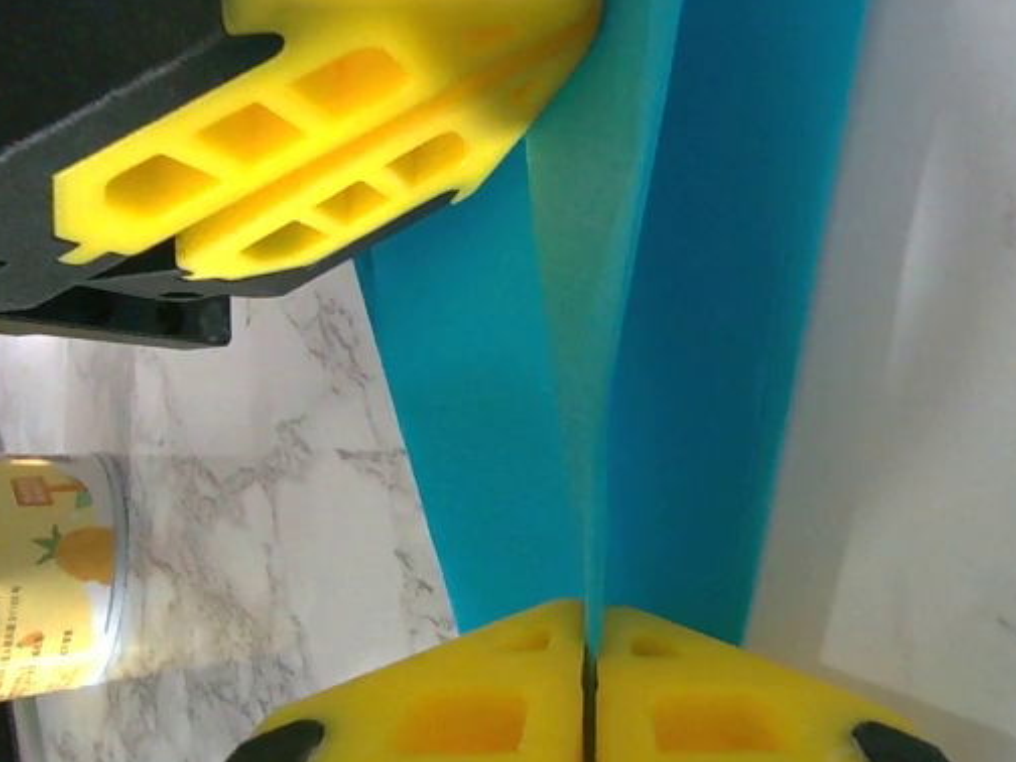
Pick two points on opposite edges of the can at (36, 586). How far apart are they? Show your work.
Physical size ≈ 6.7 cm
Edges: (36, 458), (36, 692)
Apparent size = 692 - 458 = 234 px
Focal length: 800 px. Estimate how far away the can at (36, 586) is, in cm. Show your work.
Distance = focal length * physical size / apparent size = 800 * 6.7 / 234 = 22.9 cm
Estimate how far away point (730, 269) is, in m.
0.094
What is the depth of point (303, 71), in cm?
7.3
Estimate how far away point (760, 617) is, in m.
0.088
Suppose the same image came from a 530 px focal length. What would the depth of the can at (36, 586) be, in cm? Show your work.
Distance = focal length * physical size / apparent size = 530 * 6.7 / 234 = 15.2 cm
